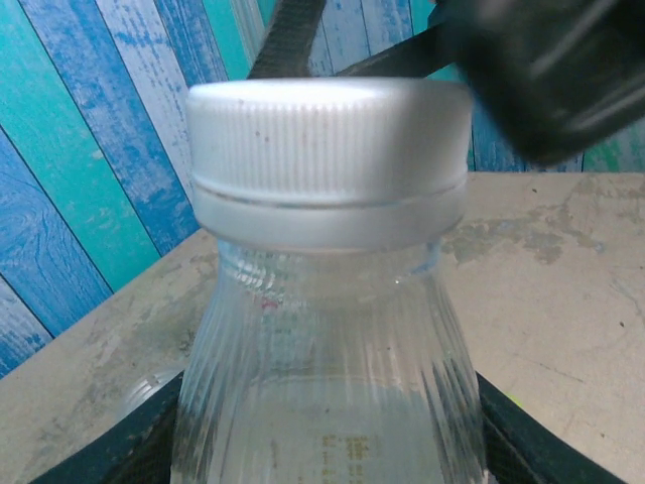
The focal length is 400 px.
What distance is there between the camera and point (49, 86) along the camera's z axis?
0.502m

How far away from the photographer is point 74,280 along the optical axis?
54.3 cm

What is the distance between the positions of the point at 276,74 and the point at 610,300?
392mm

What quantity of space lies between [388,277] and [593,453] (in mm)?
284

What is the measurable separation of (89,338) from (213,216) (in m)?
0.531

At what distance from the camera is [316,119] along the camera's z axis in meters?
0.050

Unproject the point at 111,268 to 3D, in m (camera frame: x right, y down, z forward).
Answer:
(-0.319, 0.039, 0.585)

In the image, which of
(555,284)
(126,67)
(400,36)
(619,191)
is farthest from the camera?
(400,36)

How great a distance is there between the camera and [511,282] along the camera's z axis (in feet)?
1.319

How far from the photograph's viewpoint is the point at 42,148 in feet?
1.643

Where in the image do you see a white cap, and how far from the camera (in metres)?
(328, 151), 0.052 metres

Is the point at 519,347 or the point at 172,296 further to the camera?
the point at 172,296

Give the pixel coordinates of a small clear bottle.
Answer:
(328, 384)

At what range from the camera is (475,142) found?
66.5 centimetres

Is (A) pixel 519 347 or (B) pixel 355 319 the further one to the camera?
(A) pixel 519 347

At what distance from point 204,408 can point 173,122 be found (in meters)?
0.671

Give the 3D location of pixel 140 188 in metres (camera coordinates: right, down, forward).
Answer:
(-0.289, -0.086, 0.615)

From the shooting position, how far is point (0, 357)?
480mm

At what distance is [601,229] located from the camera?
439 mm
